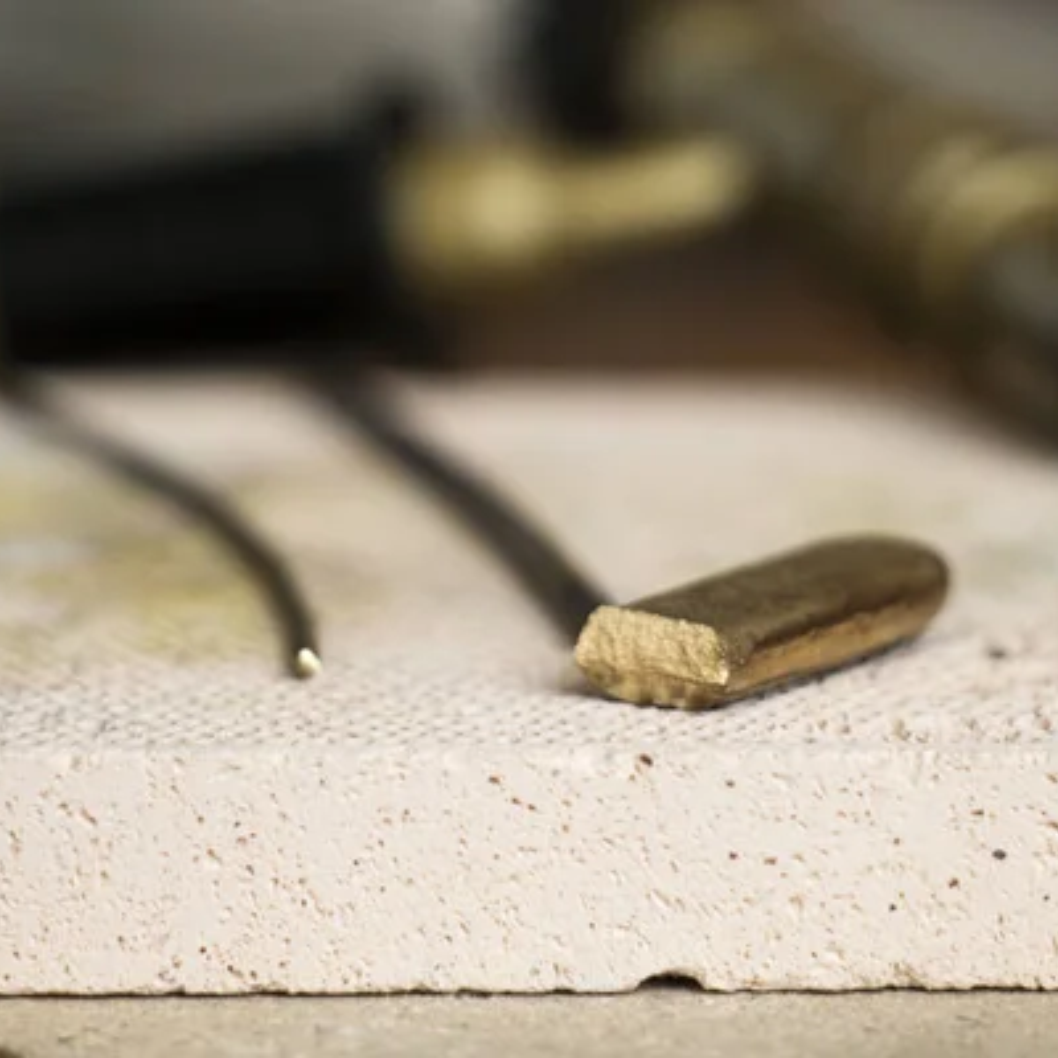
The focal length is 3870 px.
How much jaw opening does the brass torch nozzle near 551,207 require, in millimetres? 14 millimeters
What is the maximum extent of the brass torch nozzle near 551,207, in millimetres? 42 millimeters
